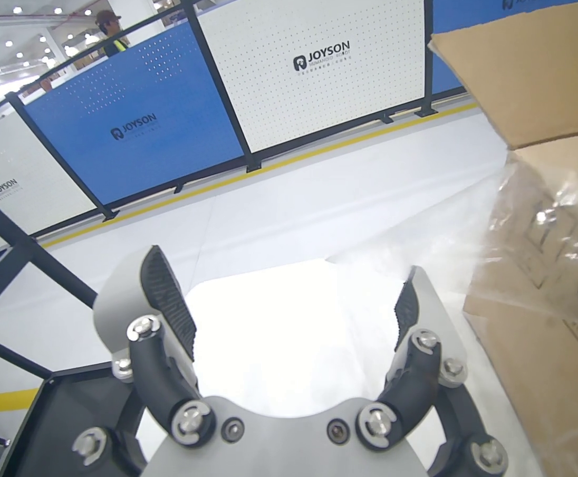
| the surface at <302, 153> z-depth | 211.7 cm. |
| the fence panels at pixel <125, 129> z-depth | 186.3 cm. |
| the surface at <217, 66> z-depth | 175.8 cm. |
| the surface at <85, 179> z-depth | 202.7 cm. |
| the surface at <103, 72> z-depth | 164.3 cm. |
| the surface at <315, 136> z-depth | 212.4 cm. |
